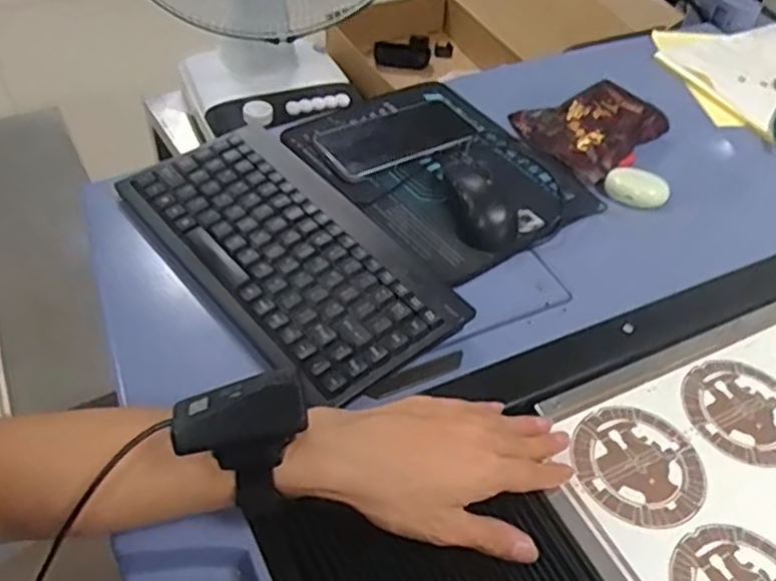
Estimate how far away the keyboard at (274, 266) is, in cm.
58.1
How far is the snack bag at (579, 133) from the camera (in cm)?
78.2
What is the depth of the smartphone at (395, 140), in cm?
71.7
